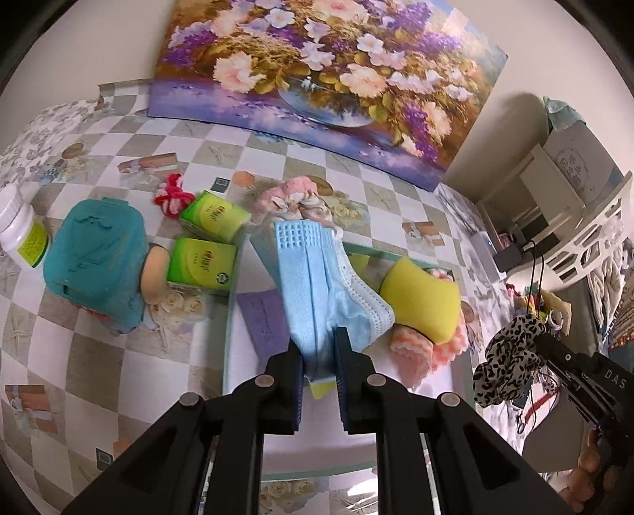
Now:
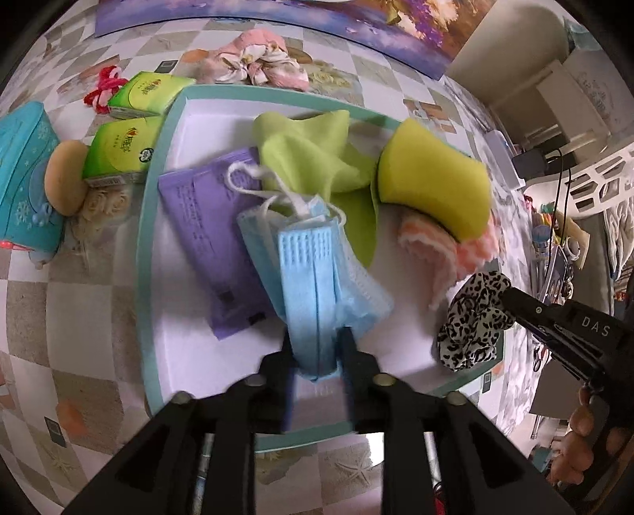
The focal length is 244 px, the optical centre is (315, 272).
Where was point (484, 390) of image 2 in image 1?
hidden
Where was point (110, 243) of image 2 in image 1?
[189, 335]
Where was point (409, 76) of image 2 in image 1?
[408, 195]
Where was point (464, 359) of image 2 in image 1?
hidden
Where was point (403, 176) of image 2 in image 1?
[395, 305]
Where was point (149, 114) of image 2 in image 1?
[220, 240]
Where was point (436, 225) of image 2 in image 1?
[418, 334]
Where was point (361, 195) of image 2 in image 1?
hidden
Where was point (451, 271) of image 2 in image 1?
[428, 365]
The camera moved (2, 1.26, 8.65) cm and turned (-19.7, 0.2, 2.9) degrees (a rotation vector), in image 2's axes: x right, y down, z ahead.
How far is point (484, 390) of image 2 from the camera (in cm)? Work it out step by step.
Match in image 1: hidden, so can't triangulate
Estimated depth ≈ 21.5 cm
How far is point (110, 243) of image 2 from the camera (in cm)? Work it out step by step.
Match in image 1: (189, 335)
Lens distortion: too large to triangulate
Estimated depth ≈ 11.7 cm
